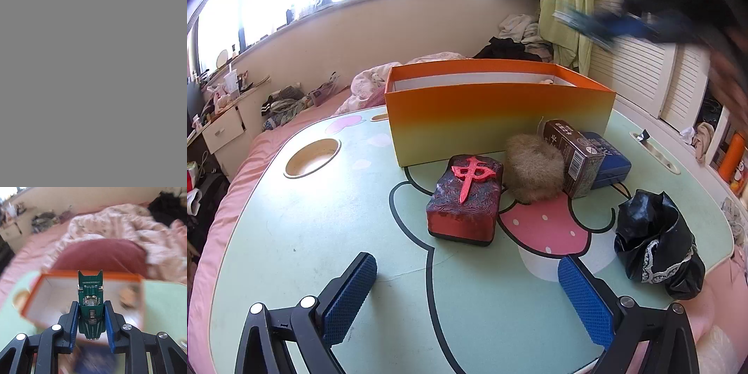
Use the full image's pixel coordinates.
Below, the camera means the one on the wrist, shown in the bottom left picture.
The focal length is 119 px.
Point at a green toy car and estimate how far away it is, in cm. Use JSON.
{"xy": [90, 307], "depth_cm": 10.3}
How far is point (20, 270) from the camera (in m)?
0.828
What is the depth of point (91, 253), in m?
0.348
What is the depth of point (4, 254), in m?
1.344
